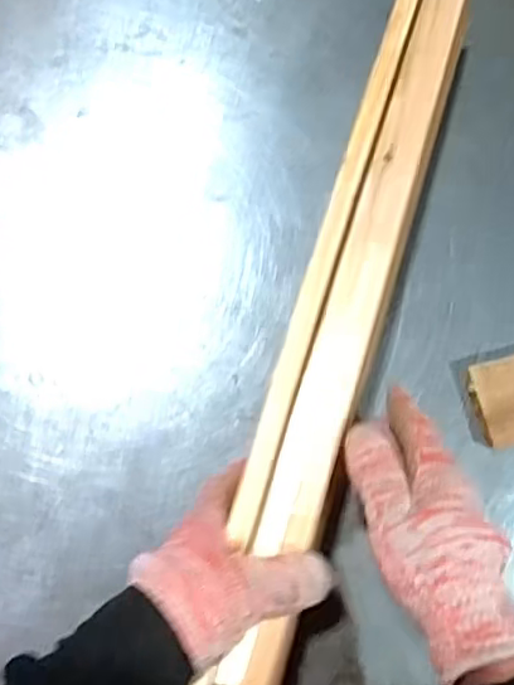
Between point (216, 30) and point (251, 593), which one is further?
point (216, 30)

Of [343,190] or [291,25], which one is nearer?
[343,190]

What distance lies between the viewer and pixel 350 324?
0.42m

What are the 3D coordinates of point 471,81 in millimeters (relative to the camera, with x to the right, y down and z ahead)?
(162, -196, 537)

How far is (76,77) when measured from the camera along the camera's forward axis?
0.52 meters

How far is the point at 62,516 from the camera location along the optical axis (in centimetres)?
48.2

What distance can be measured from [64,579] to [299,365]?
0.708 feet

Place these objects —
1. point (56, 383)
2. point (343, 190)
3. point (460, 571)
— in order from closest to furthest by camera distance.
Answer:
1. point (460, 571)
2. point (343, 190)
3. point (56, 383)

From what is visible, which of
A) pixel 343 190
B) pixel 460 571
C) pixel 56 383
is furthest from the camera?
pixel 56 383

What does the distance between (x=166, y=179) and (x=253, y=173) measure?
2.49 inches

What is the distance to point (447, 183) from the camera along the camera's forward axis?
528 mm

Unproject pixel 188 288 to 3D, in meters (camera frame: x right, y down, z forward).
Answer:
(-0.049, -0.038, 0.512)

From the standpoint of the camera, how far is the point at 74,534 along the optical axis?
480 mm

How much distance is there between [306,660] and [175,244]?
302 millimetres

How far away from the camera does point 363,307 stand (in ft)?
1.38

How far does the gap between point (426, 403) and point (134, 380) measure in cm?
20.8

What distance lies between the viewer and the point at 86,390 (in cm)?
49.9

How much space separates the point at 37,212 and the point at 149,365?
135mm

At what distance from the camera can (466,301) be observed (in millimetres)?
513

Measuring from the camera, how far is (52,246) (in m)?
0.51

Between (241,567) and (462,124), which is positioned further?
(462,124)

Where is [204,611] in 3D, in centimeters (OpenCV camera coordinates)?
(-2.6, 13.5, 35.7)

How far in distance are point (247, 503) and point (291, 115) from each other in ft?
0.93
